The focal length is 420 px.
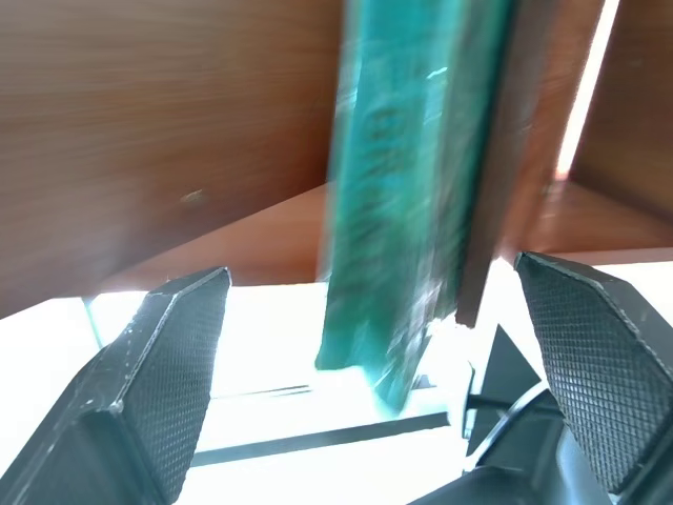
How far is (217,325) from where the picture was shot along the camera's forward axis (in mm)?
96

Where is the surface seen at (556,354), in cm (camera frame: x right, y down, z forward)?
(4.7, 2.1, 8.8)

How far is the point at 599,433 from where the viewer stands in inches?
2.90

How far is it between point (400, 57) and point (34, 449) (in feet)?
0.270

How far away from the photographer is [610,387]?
7.1 cm

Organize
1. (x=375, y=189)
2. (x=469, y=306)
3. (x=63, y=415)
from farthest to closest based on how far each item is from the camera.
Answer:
(x=469, y=306)
(x=375, y=189)
(x=63, y=415)

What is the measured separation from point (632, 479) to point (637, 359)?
20 millimetres

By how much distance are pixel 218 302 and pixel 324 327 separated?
0.026 metres

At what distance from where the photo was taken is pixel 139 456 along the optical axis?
6.3cm

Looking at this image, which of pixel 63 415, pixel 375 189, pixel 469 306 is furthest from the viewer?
pixel 469 306

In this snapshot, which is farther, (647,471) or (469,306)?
(469,306)

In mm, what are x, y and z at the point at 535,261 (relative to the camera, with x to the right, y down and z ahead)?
(46, 2, 95)

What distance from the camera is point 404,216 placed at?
8.2 centimetres

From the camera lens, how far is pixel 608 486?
0.070 metres

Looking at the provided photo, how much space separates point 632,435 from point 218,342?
0.268 feet

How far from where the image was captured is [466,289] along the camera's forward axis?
0.126 meters

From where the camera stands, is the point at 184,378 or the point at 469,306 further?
the point at 469,306

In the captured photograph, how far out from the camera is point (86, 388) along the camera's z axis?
0.061 m

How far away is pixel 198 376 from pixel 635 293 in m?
0.084

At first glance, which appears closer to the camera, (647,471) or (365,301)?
(647,471)

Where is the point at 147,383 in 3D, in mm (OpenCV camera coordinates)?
(-30, 20, 65)

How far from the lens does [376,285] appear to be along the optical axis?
87mm

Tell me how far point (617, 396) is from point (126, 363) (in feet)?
0.264
